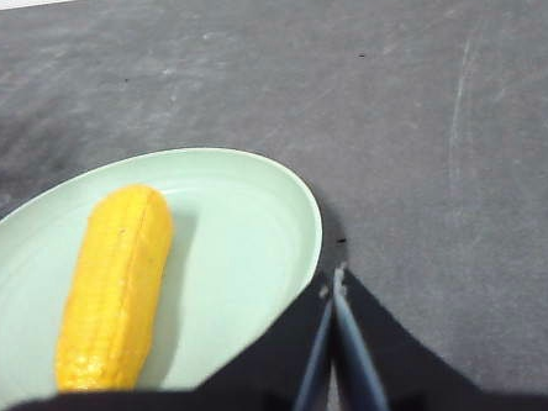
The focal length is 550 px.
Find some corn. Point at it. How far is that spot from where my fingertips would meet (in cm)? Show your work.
Where the fingertips would meet: at (333, 283), depth ≈ 13.4 cm
Corn: at (104, 344), depth ≈ 22.9 cm
Ahead = object depth - fingertip depth = 22.9 - 13.4 = 9.5 cm
Right of the fingertips ≈ -9.4 cm
Down from the fingertips ≈ 4.3 cm
Distance = √(ahead² + right² + down²) = √(9.5² + (-9.4)² + 4.3²) = 14.0 cm
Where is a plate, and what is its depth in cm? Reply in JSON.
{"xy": [246, 244], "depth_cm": 31.4}
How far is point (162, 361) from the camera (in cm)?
25.7
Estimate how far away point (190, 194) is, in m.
0.35
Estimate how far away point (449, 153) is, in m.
0.36
